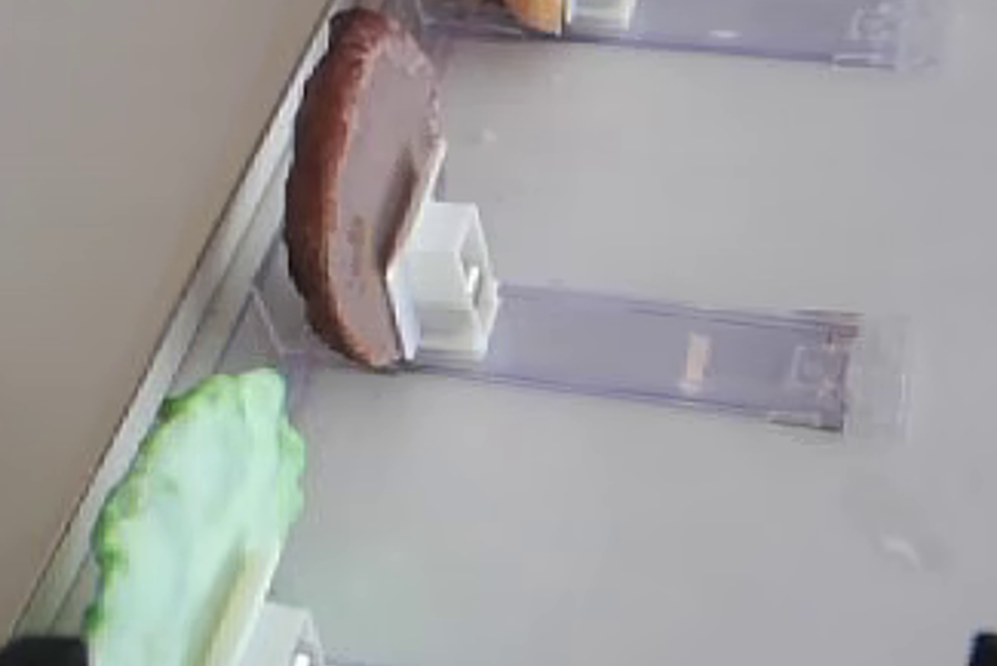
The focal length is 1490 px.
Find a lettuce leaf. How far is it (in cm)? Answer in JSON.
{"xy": [200, 581], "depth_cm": 30.5}
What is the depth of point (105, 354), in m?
0.437
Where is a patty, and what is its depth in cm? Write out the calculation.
Pixel: (363, 182)
Endpoints: (330, 341), (387, 17)
Span in pixels = √((387 − 330)² + (341 − 17)²) = 329 px
Physical span ≈ 8.1 cm
Distance from the camera = focal length × physical span / span in pixels = 1490 × 8.1 / 329 = 36.7 cm
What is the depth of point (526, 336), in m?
0.426
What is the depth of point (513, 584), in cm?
37.7
